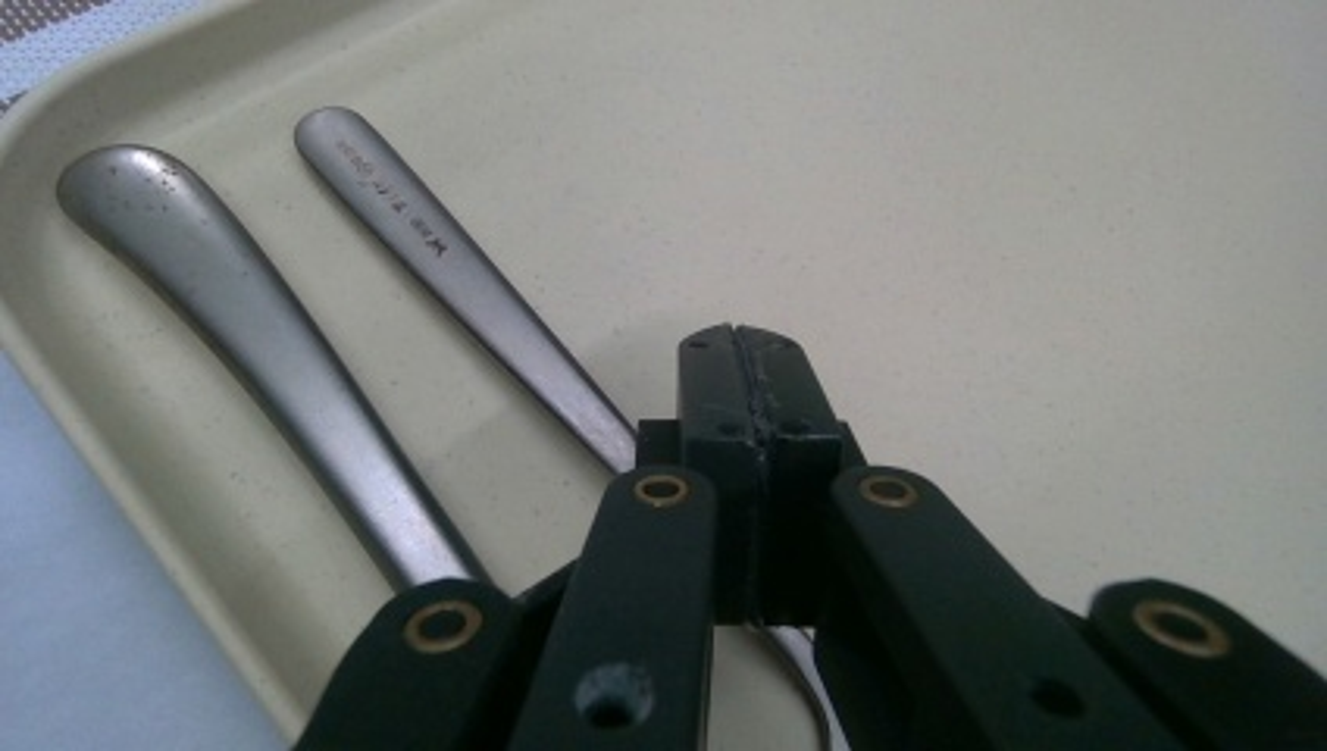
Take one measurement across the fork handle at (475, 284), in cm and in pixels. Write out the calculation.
Physical span ≈ 1.0 cm
Opposite edges: (451, 308), (493, 267)
Span in the image = √((493 - 451)² + (308 - 267)²) = 59 px
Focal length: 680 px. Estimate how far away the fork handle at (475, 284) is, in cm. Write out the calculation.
Depth = focal length · physical span / span in the image = 680 · 1.0 / 59 = 11.5 cm
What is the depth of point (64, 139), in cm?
10.6
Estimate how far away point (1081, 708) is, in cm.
4.6
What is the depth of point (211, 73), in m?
0.118
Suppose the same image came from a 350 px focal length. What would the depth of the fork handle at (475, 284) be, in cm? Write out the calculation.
Depth = focal length · physical span / span in the image = 350 · 1.0 / 59 = 5.9 cm
